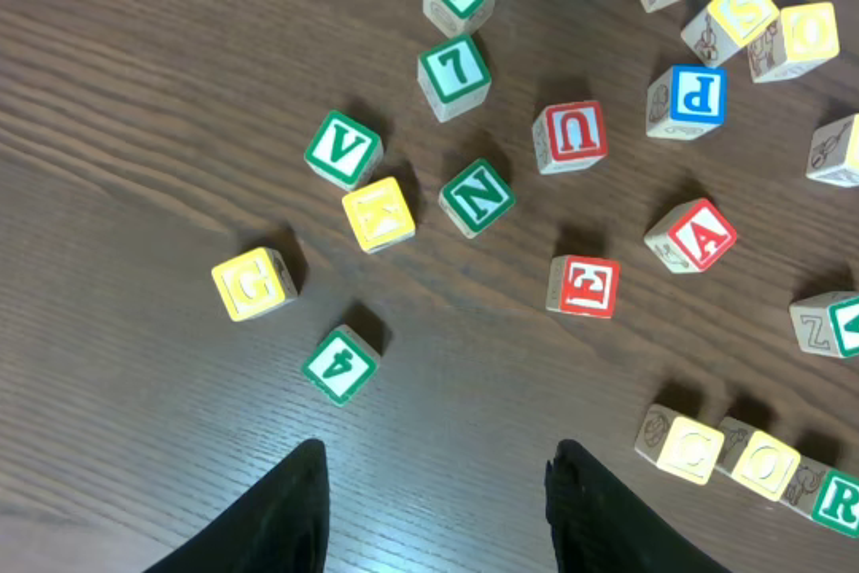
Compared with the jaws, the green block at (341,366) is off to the left.
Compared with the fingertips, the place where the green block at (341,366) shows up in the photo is higher.
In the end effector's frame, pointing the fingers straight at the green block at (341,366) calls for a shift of 5cm to the left and 8cm down.
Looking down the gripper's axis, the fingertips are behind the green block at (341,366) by 15cm.
